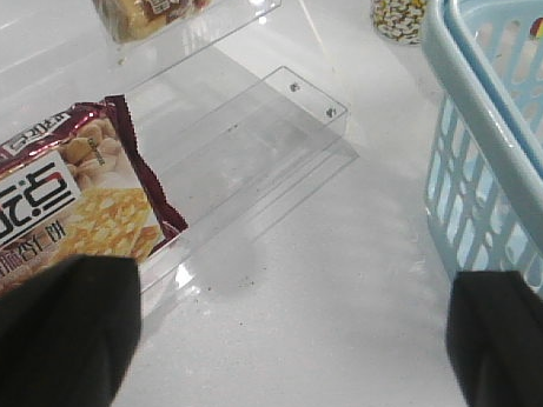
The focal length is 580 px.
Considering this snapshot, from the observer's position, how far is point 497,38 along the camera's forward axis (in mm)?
358

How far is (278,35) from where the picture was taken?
0.586 meters

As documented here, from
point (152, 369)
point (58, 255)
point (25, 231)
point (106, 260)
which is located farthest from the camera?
point (152, 369)

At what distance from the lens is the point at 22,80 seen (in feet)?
1.783

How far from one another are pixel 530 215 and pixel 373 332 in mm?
186

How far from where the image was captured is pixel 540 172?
9.52 inches

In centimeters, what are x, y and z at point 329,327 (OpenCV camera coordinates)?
(4.0, 8.5, 40.1)

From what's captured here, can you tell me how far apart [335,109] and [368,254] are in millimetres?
143

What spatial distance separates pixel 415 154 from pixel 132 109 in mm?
254

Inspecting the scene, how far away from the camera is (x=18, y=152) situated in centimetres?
32.6

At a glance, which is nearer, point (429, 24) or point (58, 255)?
point (429, 24)

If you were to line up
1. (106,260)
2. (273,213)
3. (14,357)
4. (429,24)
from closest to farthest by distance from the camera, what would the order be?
(14,357)
(106,260)
(429,24)
(273,213)

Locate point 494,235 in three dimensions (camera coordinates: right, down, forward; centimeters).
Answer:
(12.6, 1.8, 32.3)

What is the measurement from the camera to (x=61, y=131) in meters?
0.334

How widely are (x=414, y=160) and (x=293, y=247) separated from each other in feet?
0.444

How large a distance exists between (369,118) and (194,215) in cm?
18.3

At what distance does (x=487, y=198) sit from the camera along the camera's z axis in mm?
320

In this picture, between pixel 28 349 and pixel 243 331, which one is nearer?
pixel 28 349

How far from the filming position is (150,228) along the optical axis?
15.66 inches

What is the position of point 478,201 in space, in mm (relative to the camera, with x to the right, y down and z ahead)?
(122, -1, 336)

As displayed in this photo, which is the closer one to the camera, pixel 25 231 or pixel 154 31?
pixel 25 231

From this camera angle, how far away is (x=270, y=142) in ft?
1.639

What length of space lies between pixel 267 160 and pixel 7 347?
0.411m
